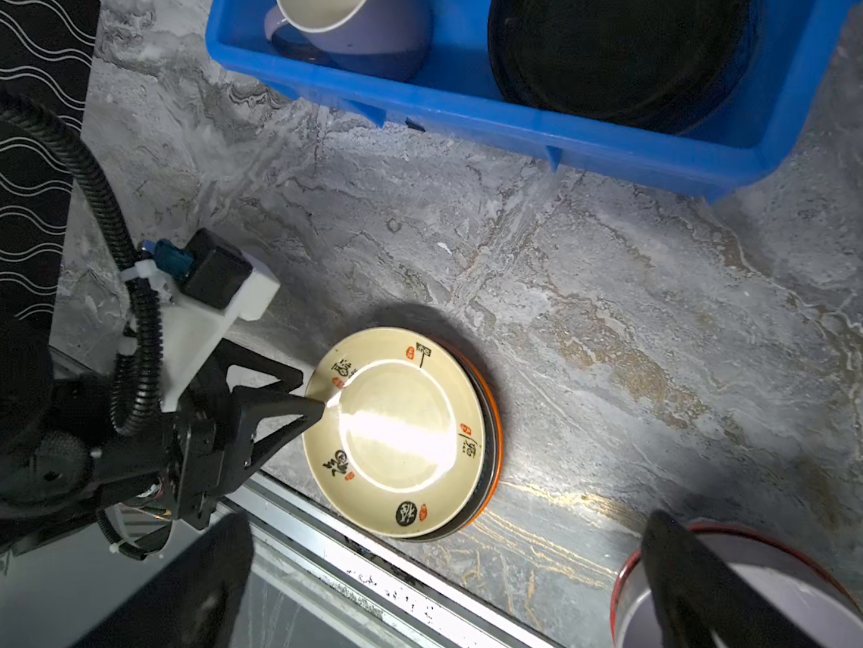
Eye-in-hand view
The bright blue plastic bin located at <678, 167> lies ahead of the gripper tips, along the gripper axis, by 126 millimeters.
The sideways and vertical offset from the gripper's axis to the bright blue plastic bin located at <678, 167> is 108 millimeters to the right and 59 millimeters up.
